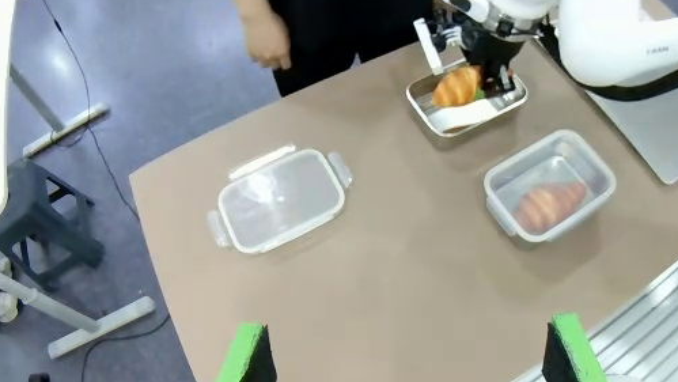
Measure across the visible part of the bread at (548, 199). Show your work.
True size ≈ 6.3 cm
Edge pixels: (539, 186), (562, 220)
Size in the image = √((562 - 539)² + (220 - 186)²) = 41 px
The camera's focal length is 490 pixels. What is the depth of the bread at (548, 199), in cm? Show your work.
Distance = focal length × true size / size in the image = 490 × 6.3 / 41 = 75.3 cm
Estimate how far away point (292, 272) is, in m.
0.703
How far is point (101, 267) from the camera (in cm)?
161.9
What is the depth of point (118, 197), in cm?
175.2
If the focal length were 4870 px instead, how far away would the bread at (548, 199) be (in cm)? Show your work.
Distance = focal length × true size / size in the image = 4870 × 6.3 / 41 = 748.3 cm
